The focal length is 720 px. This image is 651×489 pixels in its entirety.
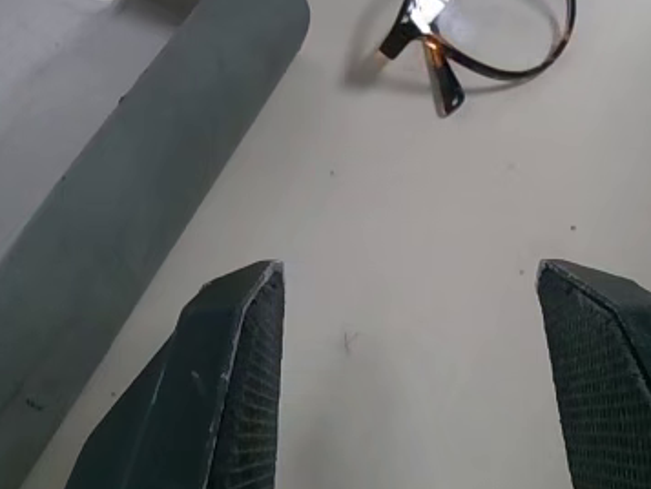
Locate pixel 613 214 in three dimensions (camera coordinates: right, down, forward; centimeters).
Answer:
(6.4, -0.7, 15.8)

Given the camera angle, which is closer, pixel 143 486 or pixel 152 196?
pixel 143 486

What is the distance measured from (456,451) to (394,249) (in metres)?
0.047

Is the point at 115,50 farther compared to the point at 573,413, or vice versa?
the point at 115,50

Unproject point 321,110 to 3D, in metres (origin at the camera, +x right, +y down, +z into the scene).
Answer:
(-0.001, -0.035, 0.184)

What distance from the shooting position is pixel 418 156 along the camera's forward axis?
6.81 inches

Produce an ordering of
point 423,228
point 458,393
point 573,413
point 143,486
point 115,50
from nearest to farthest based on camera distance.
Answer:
point 143,486 → point 573,413 → point 458,393 → point 423,228 → point 115,50

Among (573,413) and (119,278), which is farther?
(119,278)

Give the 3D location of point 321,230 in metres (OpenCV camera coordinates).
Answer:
(-0.001, -0.003, 0.165)

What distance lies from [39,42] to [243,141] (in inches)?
2.87

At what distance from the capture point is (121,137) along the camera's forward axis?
0.147 metres

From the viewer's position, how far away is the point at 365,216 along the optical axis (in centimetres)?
16.6

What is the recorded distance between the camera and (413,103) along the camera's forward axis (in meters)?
0.182

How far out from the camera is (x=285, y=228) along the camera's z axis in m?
0.166

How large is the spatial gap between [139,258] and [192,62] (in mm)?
45

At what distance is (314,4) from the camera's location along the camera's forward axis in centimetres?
20.4

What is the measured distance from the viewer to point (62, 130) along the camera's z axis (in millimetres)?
188

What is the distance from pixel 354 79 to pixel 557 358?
10.8 cm

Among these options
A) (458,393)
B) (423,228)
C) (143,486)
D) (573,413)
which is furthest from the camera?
(423,228)

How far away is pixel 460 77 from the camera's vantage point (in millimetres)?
185

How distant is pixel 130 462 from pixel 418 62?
0.148 metres

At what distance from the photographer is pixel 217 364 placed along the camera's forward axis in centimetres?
7.3

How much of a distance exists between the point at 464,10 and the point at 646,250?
0.283 feet
